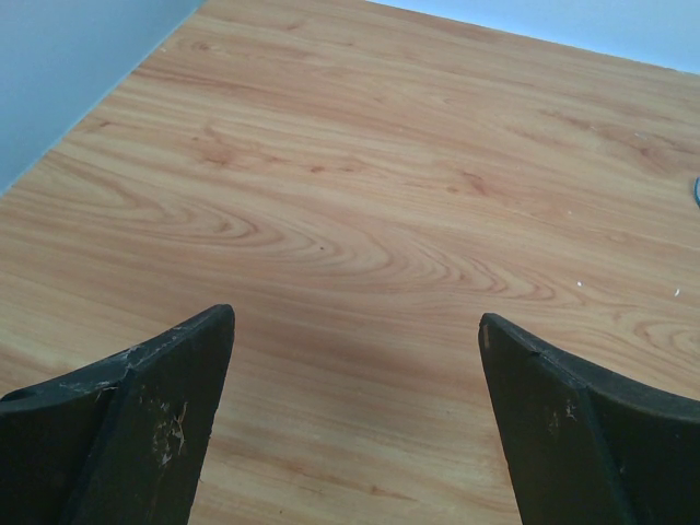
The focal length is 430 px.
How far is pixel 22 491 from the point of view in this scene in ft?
0.200

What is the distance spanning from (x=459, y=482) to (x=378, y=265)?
123 millimetres

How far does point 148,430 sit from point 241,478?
111 mm

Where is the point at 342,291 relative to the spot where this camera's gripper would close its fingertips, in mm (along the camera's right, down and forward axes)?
(-7, -4, 96)

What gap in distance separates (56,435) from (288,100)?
1.059ft

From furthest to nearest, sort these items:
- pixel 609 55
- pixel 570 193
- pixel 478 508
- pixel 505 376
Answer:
pixel 609 55
pixel 570 193
pixel 478 508
pixel 505 376

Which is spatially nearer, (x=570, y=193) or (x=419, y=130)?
(x=570, y=193)

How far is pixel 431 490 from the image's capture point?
0.190 meters

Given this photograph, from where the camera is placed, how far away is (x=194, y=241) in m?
0.256

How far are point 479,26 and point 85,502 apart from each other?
0.506 meters

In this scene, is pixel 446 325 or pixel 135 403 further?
pixel 446 325

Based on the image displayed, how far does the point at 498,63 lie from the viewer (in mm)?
406

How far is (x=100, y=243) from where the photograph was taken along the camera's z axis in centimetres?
25.0

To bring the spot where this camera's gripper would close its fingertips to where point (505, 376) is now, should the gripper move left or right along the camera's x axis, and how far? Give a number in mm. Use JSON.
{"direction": "right", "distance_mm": 44}

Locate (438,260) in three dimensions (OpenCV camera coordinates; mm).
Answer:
(50, -3, 264)

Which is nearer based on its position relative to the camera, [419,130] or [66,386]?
[66,386]

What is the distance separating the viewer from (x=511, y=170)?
319 mm

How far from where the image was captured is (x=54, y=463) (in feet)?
0.209

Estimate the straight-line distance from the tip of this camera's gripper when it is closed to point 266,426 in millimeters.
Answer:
86

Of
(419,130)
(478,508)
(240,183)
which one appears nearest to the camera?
(478,508)

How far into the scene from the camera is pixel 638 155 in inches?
13.51

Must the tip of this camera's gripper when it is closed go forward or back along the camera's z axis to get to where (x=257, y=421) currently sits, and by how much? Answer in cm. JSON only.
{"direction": "forward", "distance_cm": 5.1}

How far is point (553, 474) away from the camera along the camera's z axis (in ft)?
0.303

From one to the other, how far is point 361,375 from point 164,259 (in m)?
0.132

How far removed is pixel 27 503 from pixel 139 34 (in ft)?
1.541

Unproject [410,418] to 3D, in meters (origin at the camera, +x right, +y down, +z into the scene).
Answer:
(0.026, 0.074, 0.207)

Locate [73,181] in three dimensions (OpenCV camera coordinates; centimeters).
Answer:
(-18.4, -5.6, 27.5)
